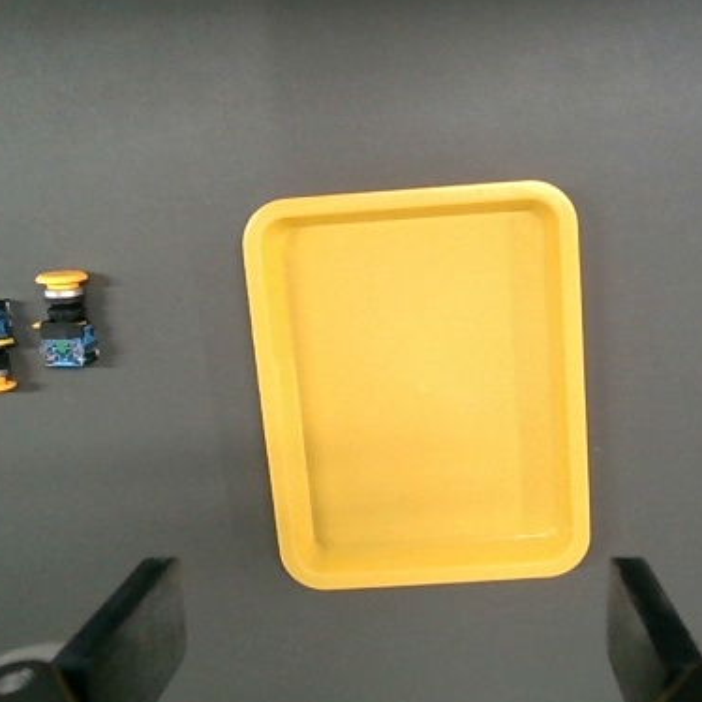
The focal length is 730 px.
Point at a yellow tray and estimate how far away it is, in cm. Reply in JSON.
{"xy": [419, 381], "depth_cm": 62.3}
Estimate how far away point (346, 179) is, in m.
0.60
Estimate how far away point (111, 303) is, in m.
0.62
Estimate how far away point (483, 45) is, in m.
0.58
